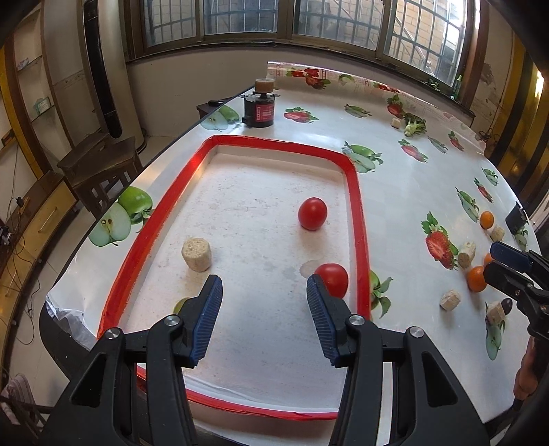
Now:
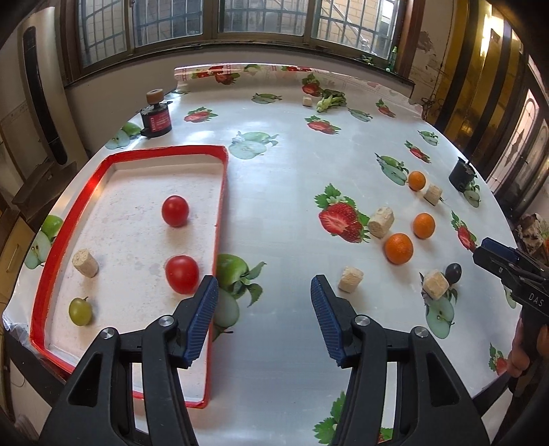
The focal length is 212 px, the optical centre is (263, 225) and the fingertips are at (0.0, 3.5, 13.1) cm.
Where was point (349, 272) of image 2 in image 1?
[453, 294]
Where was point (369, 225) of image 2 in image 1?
[459, 255]
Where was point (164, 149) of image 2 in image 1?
[281, 143]
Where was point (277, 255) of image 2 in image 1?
[398, 272]
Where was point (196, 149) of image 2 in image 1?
[317, 151]
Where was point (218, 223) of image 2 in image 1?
[358, 234]
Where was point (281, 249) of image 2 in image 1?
[401, 267]
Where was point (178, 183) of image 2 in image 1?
[301, 182]
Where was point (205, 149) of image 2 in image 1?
[327, 154]
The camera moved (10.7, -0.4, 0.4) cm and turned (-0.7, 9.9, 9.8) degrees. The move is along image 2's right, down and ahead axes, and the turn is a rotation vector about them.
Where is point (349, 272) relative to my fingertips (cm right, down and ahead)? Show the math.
In image 1: (453, 294)
Lens distortion: too large to triangulate
Estimated depth ≈ 17.9 cm
Right of the camera ≈ 7.9 cm
Down from the camera ≈ 4.3 cm
Offset = (right, down, depth) − fingertips = (7.9, 4.3, 17.9) − (0.0, 3.5, 13.1) = (7.9, 0.8, 4.8) cm
Would closing now pinch that exact spot? no
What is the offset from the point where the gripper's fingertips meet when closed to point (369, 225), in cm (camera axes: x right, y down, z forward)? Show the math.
In image 1: (459, 255)
Lens distortion: too large to triangulate
Estimated depth ≈ 23.5 cm
Right of the camera ≈ 12.8 cm
Down from the camera ≈ 0.0 cm
Offset = (right, down, depth) − fingertips = (12.8, 0.0, 23.5) − (0.0, 3.5, 13.1) = (12.8, -3.5, 10.4) cm
Would closing now pinch that exact spot? no
